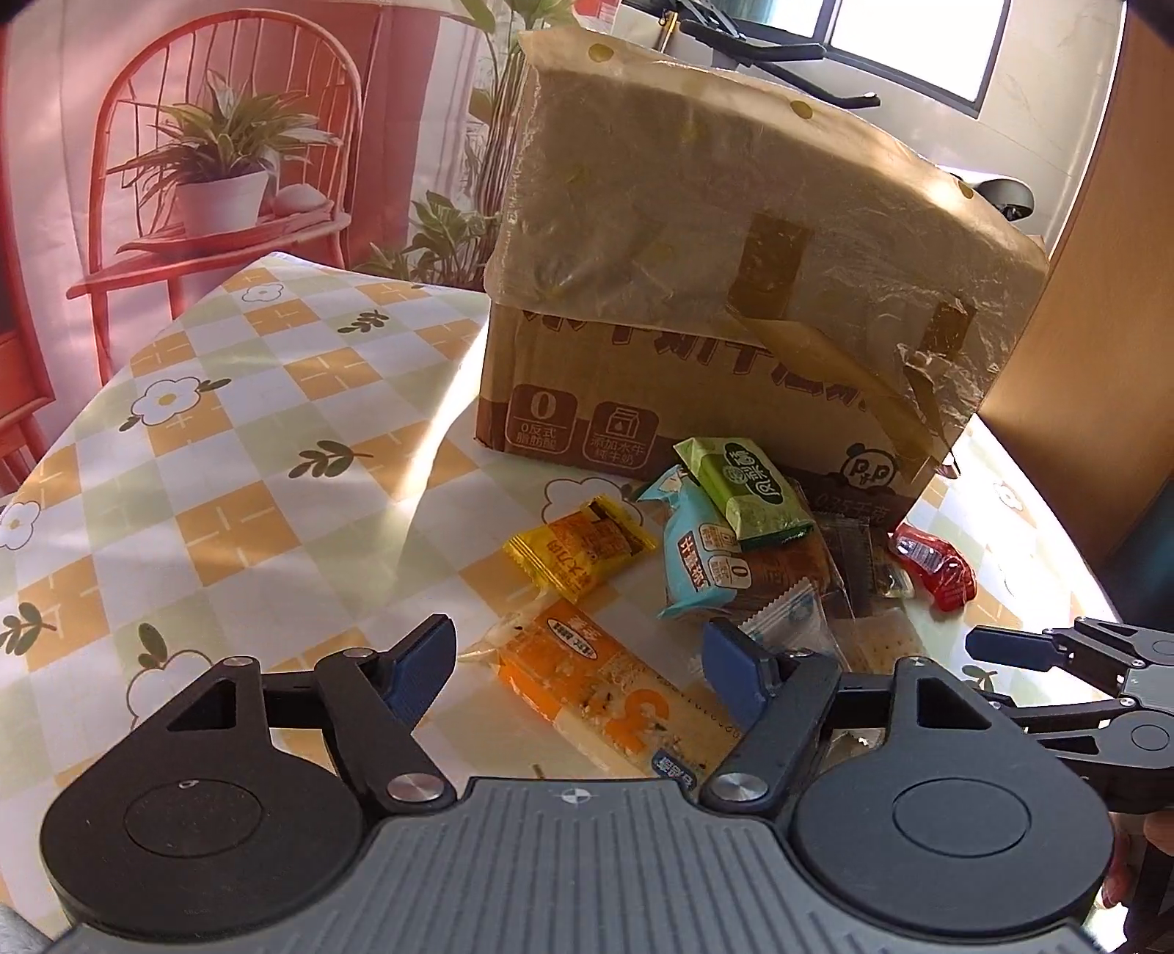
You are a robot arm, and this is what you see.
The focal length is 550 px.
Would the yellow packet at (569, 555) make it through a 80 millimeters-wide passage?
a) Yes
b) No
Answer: a
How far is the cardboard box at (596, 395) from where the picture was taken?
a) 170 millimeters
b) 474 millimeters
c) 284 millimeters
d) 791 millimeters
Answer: c
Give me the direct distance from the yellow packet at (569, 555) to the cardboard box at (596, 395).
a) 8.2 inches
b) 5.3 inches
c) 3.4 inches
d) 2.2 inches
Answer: c
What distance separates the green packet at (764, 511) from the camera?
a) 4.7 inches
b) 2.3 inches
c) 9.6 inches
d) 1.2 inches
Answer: c
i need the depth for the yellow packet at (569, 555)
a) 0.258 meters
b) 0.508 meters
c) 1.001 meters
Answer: a
